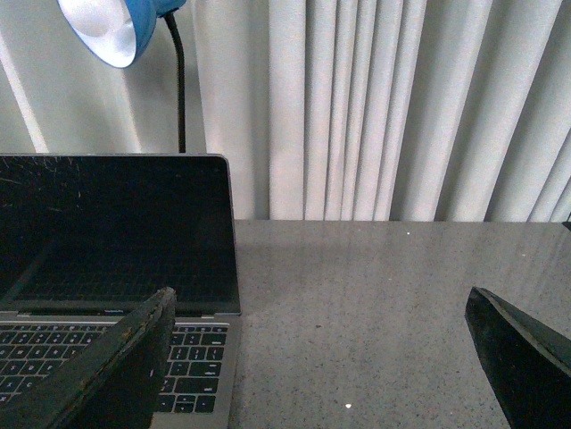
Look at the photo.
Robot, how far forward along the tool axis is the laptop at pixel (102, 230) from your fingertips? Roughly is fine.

23 centimeters along the approach axis.

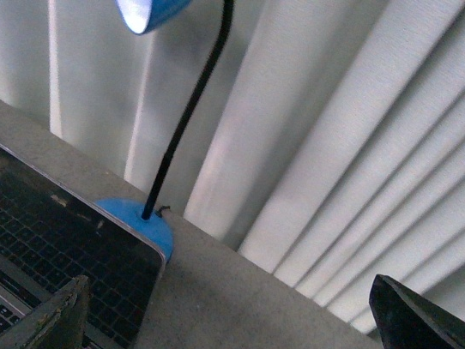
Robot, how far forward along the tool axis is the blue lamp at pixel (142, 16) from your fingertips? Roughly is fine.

20 centimeters along the approach axis.

